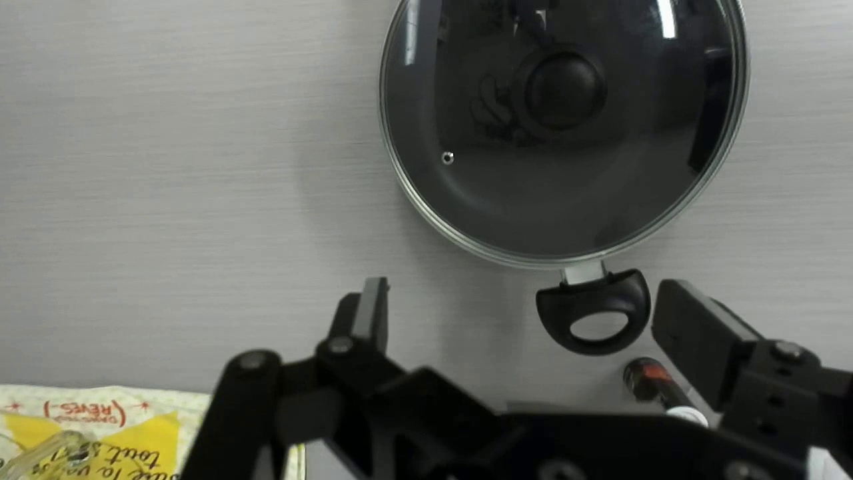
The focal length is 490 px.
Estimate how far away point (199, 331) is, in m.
0.55
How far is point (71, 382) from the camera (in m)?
0.58
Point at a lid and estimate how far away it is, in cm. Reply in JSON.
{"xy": [546, 201], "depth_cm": 43.1}
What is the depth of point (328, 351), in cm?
11.3
